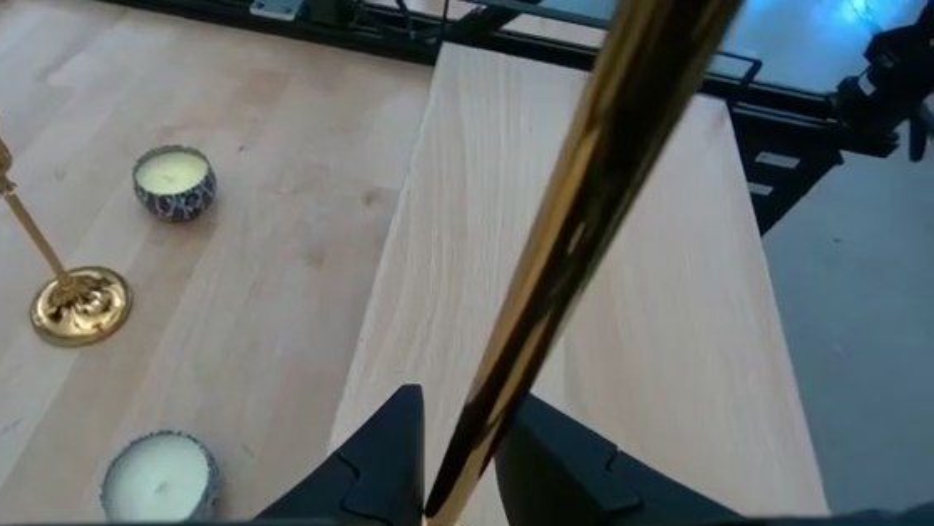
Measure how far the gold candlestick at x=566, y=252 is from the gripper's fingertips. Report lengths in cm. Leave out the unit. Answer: 6.1
